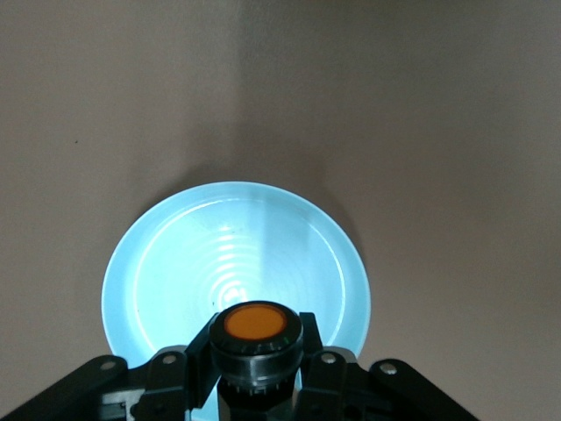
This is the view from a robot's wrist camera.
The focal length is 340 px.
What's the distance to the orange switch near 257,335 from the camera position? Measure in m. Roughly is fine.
About 0.12m.

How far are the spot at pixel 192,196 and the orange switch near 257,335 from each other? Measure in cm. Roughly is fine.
About 13cm.

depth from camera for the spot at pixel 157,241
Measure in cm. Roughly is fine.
About 24cm.

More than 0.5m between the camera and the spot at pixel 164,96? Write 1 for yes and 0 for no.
0

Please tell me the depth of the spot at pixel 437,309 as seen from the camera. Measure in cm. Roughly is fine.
About 27cm.

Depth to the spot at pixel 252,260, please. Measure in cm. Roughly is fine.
About 24cm.

